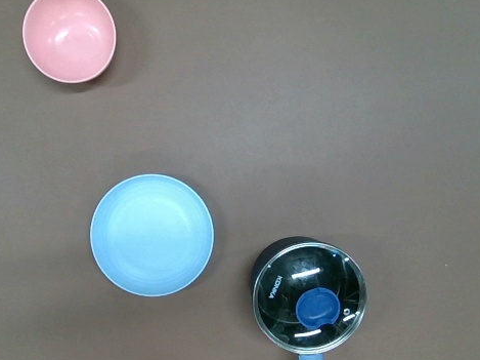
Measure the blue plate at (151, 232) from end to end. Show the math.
Real span ≈ 19.8 cm
Opposite edges: (90, 235), (213, 235)
Span in the image = 213 - 90 = 123 px
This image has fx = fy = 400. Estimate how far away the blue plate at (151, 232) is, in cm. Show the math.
Depth = focal length * real span / span in the image = 400 * 19.8 / 123 = 64.4 cm
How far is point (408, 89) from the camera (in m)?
0.63
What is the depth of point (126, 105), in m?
0.64
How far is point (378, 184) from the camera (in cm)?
64.9
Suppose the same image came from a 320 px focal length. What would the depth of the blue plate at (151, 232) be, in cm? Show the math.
Depth = focal length * real span / span in the image = 320 * 19.8 / 123 = 51.5 cm
